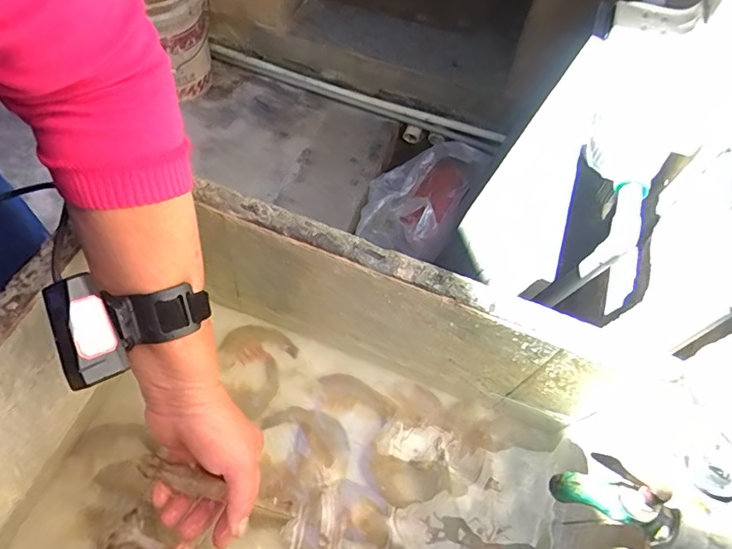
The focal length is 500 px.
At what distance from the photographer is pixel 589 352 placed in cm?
39.4

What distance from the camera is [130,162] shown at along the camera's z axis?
1.002ft

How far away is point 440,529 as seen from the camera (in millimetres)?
467

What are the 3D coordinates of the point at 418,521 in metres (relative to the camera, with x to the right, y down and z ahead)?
(0.049, 0.231, 0.465)

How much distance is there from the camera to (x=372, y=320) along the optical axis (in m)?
0.466

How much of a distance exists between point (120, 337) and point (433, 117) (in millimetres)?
1377

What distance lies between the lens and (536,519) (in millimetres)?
460

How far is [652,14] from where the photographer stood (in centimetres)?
75.0

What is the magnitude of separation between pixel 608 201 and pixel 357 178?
2.737ft

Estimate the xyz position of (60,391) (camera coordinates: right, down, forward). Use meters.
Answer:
(-0.262, 0.100, 0.426)

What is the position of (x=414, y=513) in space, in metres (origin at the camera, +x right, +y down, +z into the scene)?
(0.046, 0.225, 0.466)

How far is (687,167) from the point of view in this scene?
0.618 meters

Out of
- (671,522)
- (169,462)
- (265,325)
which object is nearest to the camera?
(671,522)

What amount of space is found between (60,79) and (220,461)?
0.888ft

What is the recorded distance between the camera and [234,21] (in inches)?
63.00

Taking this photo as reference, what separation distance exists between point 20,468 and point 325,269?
0.301 m

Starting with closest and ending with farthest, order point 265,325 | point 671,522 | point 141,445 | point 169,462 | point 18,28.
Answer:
point 18,28 → point 671,522 → point 169,462 → point 141,445 → point 265,325

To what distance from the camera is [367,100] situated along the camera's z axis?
5.216 ft

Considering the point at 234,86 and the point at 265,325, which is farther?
the point at 234,86

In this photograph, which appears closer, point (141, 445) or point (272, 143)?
point (141, 445)

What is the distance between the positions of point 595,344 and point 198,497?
35.6 centimetres

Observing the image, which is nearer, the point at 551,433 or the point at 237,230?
the point at 237,230

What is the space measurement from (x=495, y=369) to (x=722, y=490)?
7.21 inches
